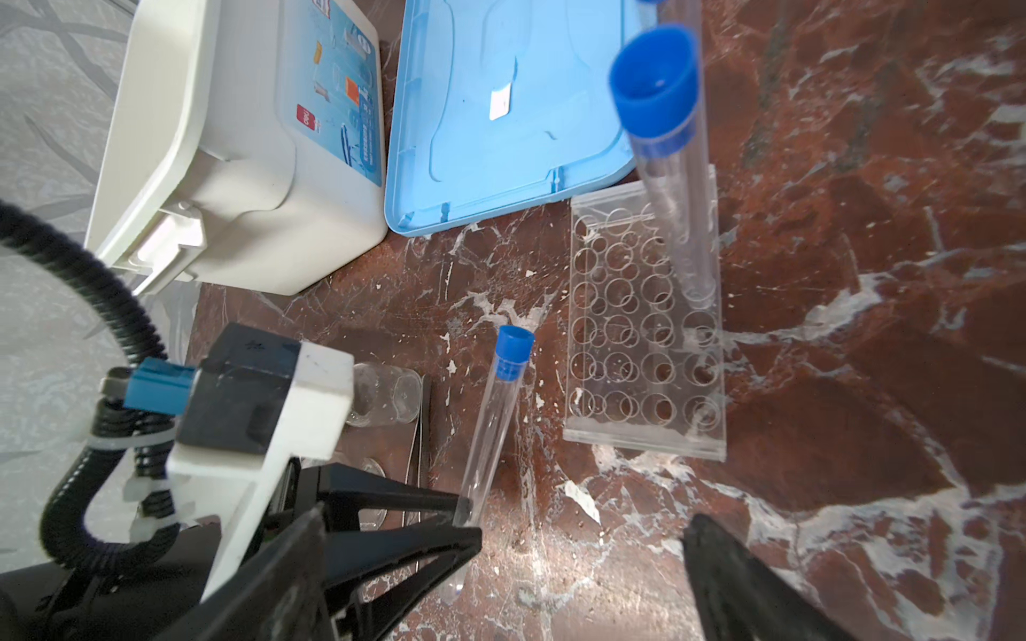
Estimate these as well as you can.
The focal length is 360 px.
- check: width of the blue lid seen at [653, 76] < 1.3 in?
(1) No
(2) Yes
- 2
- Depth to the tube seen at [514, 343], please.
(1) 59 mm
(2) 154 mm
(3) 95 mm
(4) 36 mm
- 2
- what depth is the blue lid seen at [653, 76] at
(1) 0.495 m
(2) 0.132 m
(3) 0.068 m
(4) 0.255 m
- 3
